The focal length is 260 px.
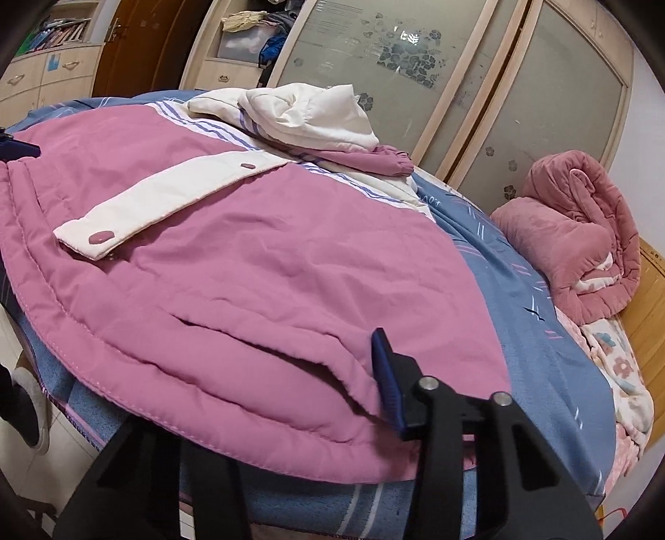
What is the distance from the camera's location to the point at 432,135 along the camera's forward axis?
976 mm

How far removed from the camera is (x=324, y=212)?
0.192 m

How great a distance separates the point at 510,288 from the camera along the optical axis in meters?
0.315

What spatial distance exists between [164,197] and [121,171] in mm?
57

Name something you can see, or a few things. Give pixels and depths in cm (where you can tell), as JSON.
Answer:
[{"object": "flowered blanket", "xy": [624, 374]}, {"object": "rolled quilt", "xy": [582, 233]}, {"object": "bed", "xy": [540, 332], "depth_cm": 22.4}]

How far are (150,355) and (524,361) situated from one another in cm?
25.7

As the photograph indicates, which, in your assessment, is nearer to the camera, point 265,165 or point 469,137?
point 265,165

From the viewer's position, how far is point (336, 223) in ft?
0.603

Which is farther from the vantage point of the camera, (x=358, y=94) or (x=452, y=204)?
(x=358, y=94)

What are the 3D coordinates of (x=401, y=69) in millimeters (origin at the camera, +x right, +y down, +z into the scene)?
(324, -893, 846)

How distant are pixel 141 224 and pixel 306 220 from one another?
10.6 cm

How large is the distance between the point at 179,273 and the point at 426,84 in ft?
4.033

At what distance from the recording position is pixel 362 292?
131 millimetres

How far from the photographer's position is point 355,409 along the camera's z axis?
3.33 inches

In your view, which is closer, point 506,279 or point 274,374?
point 274,374

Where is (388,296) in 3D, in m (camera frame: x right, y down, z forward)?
(0.032, 0.014, 0.136)

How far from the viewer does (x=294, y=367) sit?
0.087m

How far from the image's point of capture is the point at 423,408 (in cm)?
6.8
